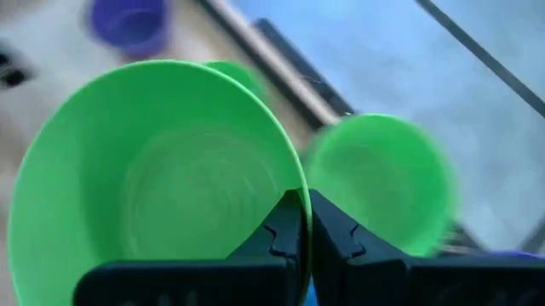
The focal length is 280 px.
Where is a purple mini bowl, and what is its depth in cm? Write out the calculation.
Location: (129, 22)
Opposite edges: (93, 28), (167, 28)
Apparent size = 167 - 93 = 74 px
Actual size ~ 10.8 cm
Distance = focal length * actual size / apparent size = 280 * 10.8 / 74 = 40.9 cm
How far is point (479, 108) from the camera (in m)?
1.379
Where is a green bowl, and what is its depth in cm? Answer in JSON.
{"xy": [377, 170], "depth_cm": 24.2}
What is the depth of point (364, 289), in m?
0.048
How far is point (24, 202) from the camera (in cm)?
10.8
